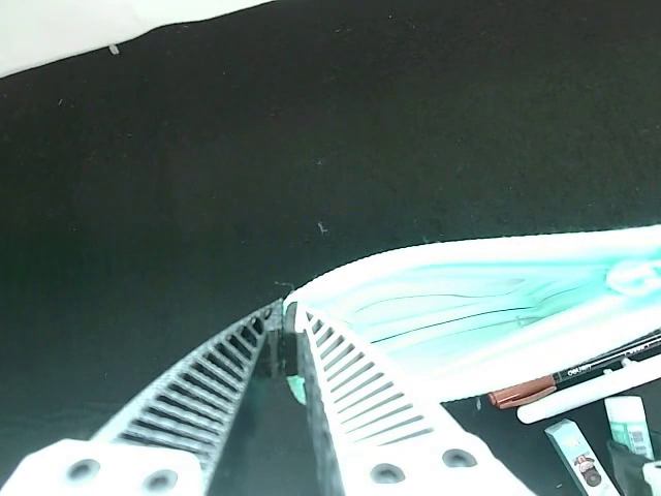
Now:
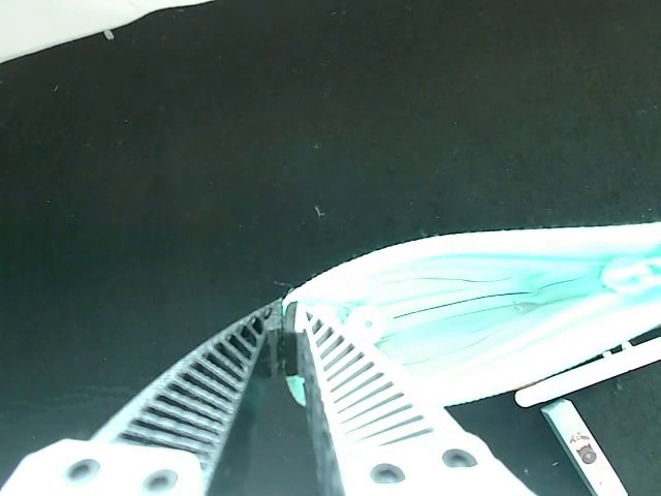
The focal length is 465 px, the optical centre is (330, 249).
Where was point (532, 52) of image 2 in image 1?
[535, 71]
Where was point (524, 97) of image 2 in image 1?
[527, 116]
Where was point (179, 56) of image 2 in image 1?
[184, 72]
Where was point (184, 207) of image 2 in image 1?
[187, 222]
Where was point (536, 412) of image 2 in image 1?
[540, 433]
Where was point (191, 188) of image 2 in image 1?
[194, 203]
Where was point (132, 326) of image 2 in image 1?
[133, 341]
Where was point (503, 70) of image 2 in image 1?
[506, 89]
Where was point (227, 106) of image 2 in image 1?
[231, 122]
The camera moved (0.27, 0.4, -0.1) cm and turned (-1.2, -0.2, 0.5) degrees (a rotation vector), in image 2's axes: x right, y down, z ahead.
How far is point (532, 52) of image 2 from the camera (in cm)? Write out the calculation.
In image 1: (535, 71)
Lens distortion: small
Corrected for the turn = (535, 71) rotated by (1.2, 0.2, -0.5) degrees = (537, 58)
Disparity in y = 58 - 52 = 6 px, too small to triangulate
Depth by eye ≈ 28.0 cm
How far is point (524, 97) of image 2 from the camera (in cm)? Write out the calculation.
In image 1: (527, 116)
Lens distortion: small
Corrected for the turn = (527, 116) rotated by (1.2, 0.2, -0.5) degrees = (529, 103)
Disparity in y = 103 - 97 = 6 px, too small to triangulate
Depth by eye ≈ 28.1 cm
